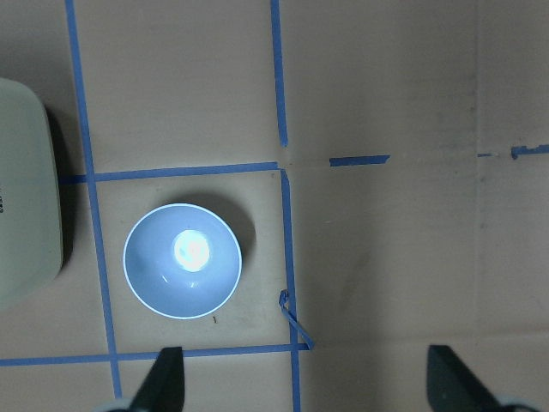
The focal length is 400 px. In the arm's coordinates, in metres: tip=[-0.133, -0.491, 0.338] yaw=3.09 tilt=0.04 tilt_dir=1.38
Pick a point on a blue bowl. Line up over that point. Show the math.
Blue bowl: pixel (182, 261)
Spot straight below the gripper: (288, 214)
Gap right in the image ≈ -0.136 m
Gap up in the image ≈ -0.059 m
Image right, in the arm's axes = (cos(yaw), sin(yaw)) = (cos(3.09), sin(3.09)) = (-0.999, 0.052)
Image up, in the arm's axes = (-sin(yaw), cos(yaw)) = (-0.052, -0.999)
Move = gap right × image right + gap up × image up = -0.136 × (-0.999, 0.052) + (-0.059) × (-0.052, -0.999) = (0.139, 0.052) m
Target = tip + move = (-0.133, -0.491) + (0.139, 0.052) = (0.006, -0.439) m
Distance to move = √(0.139² + 0.052²) = 0.148 m
Lined up already (within 0.02 m)? 0.148 ≥ 0.02, so no
